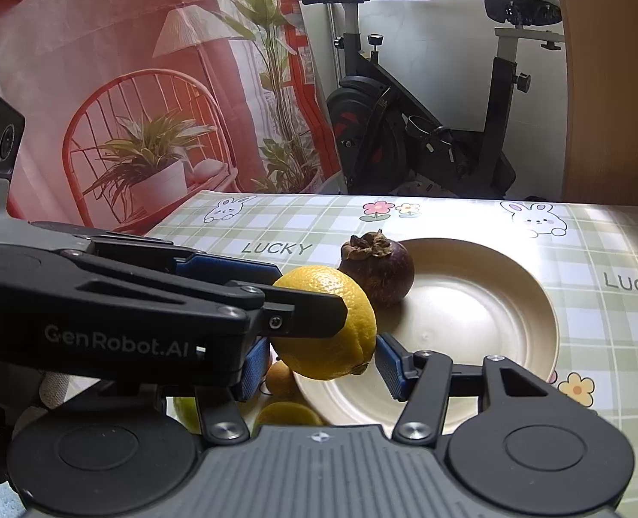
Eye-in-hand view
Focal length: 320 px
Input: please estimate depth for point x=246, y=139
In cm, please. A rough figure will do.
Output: Roughly 80 cm.
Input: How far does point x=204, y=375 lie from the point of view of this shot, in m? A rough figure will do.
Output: Roughly 0.07 m.
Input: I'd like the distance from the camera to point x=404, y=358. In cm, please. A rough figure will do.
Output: Roughly 10 cm.
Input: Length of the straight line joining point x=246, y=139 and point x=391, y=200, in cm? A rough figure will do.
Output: Roughly 55 cm.
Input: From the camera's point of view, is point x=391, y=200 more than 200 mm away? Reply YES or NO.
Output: YES.
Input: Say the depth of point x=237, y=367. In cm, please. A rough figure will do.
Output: Roughly 8 cm.
